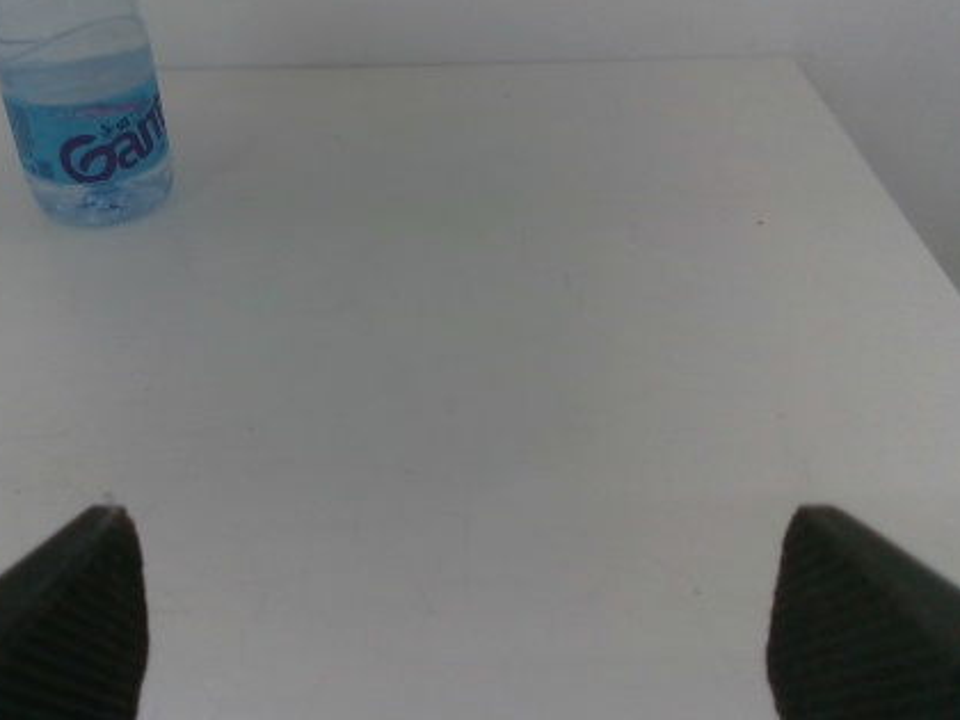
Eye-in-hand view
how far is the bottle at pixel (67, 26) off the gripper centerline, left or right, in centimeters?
left: 14.6
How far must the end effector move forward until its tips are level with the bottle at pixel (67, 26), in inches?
13.3
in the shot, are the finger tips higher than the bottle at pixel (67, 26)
no
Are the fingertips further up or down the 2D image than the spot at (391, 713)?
up
